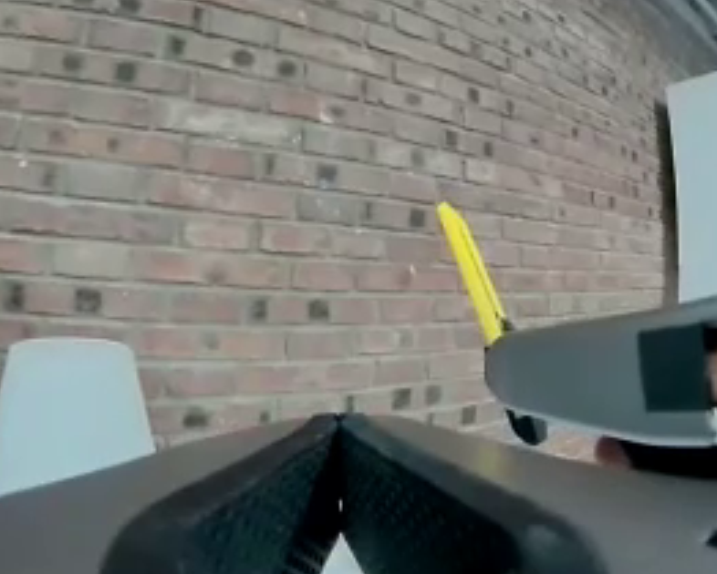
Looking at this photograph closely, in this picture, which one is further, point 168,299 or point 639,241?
point 639,241

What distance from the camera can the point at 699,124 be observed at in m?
1.144

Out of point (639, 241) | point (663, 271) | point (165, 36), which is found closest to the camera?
point (165, 36)

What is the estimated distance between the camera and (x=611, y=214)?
113.3 cm

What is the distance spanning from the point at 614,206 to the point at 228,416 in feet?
3.864

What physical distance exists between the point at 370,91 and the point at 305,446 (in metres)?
0.745

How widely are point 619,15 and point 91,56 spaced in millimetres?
1670

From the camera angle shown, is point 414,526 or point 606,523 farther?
point 414,526

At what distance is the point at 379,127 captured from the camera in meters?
0.736

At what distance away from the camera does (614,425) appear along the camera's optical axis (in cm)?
10.0

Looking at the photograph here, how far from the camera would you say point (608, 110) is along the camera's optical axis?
112.3 centimetres

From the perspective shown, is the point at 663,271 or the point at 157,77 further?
the point at 663,271

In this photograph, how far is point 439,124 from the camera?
2.637 feet

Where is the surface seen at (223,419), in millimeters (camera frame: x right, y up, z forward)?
(-213, -217, 645)

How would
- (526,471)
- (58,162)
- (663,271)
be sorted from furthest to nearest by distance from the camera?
(663,271)
(58,162)
(526,471)

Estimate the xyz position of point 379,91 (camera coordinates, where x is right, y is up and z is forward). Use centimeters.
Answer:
(4.2, 37.0, 73.1)

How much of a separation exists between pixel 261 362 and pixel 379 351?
220 mm

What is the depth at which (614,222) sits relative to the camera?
114.2 cm

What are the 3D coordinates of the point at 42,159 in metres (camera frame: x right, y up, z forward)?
(-0.452, 0.168, 0.482)

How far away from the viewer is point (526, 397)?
12.6cm

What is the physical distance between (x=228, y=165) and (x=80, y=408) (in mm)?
407

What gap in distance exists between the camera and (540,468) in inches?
3.06

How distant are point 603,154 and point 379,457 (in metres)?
1.314
